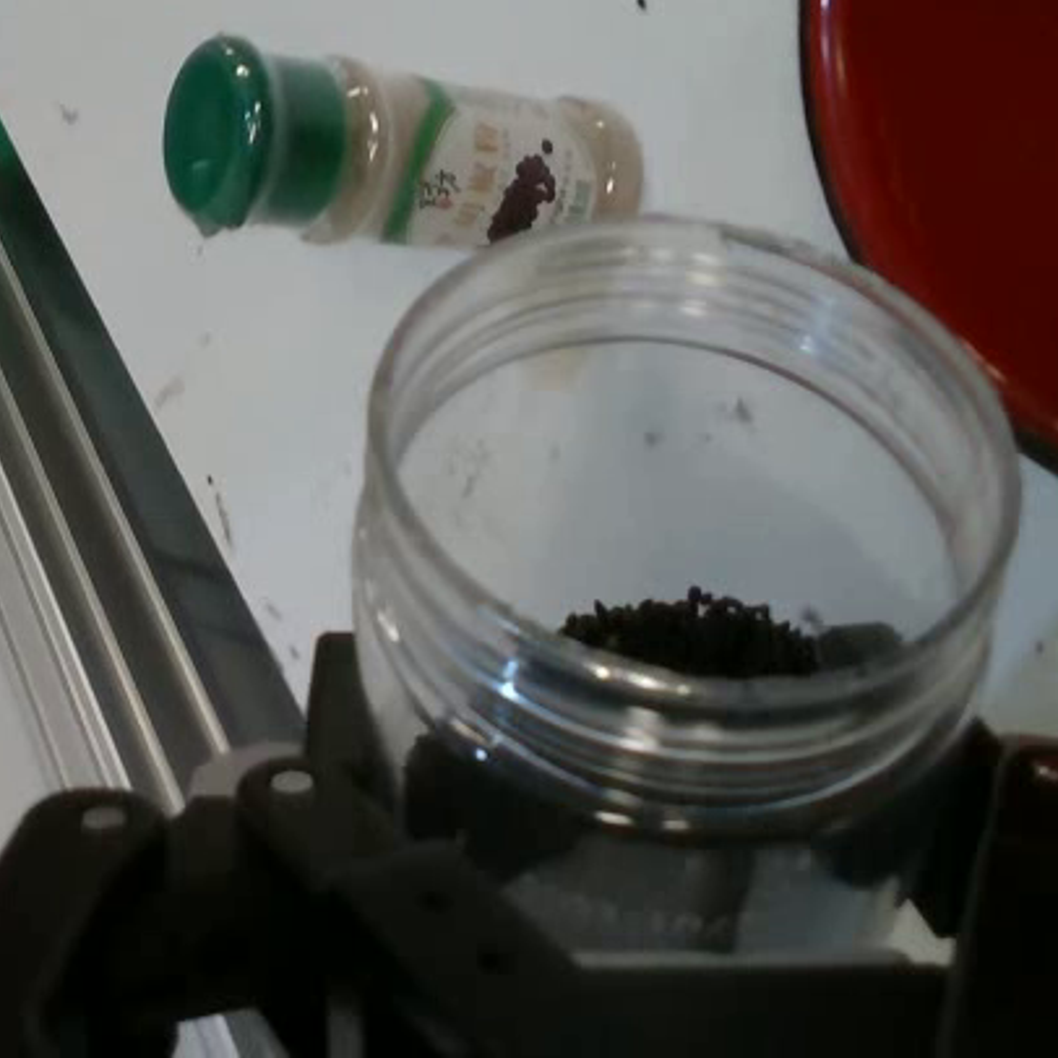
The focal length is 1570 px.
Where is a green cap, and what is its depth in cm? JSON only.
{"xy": [254, 126], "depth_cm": 29.9}
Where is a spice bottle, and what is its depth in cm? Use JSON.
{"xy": [337, 147], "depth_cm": 30.9}
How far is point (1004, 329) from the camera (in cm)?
22.5
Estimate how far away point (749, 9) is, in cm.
32.8
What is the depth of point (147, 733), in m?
0.613
